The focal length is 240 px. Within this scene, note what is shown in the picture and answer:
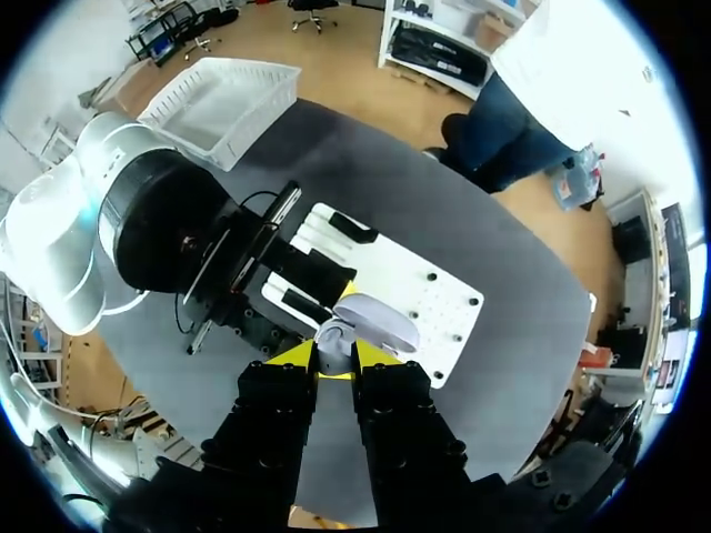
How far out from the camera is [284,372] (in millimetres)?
80

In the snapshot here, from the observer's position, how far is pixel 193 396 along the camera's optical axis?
0.27 metres

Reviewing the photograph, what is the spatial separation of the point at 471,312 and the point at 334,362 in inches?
11.26

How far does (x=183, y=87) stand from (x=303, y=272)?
0.62 meters

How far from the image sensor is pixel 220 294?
0.404 feet

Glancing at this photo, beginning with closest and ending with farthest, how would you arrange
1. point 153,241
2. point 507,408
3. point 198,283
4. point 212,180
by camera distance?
point 153,241 < point 212,180 < point 198,283 < point 507,408

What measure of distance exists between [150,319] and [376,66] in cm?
216.0

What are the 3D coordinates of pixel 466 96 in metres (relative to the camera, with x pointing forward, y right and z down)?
(1.419, 1.037, -1.370)

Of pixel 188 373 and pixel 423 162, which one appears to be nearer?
pixel 188 373

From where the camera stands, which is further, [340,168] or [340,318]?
[340,168]

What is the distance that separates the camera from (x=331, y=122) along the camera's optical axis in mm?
388

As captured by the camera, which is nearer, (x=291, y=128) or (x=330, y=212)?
(x=330, y=212)

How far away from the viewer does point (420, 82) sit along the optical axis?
1.41 m

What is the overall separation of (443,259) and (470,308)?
0.09 meters

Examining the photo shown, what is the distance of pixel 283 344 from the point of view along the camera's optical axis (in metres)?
0.13

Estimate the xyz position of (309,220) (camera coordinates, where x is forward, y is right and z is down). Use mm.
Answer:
(333, -48, -55)

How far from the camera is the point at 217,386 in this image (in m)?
0.28

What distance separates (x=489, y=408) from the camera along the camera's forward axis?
0.922 ft

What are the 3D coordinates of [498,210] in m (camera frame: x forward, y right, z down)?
(0.358, 0.286, -0.089)

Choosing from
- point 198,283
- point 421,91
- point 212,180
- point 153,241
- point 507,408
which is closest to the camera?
point 153,241

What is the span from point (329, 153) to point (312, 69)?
5.693ft

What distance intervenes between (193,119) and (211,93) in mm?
94

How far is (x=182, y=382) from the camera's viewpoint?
27.8 centimetres
